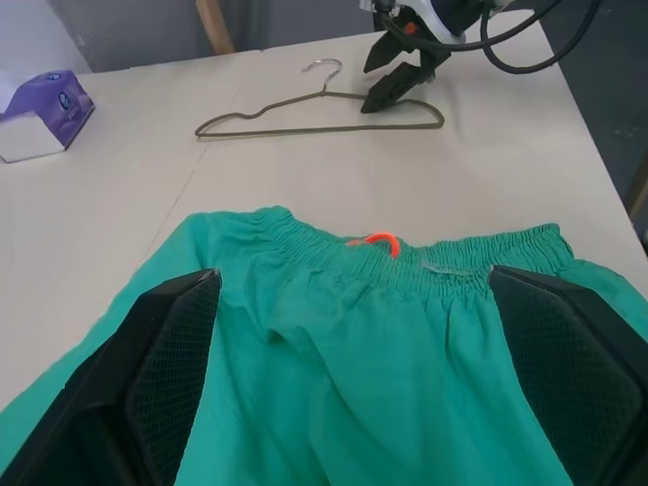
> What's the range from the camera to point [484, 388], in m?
0.196 m.
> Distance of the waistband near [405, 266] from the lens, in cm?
25.8 cm.
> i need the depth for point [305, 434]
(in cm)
21.3 cm.
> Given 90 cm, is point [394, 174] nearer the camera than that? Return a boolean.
True
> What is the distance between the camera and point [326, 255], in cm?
27.8 cm.
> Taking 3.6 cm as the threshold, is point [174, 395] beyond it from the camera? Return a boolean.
True
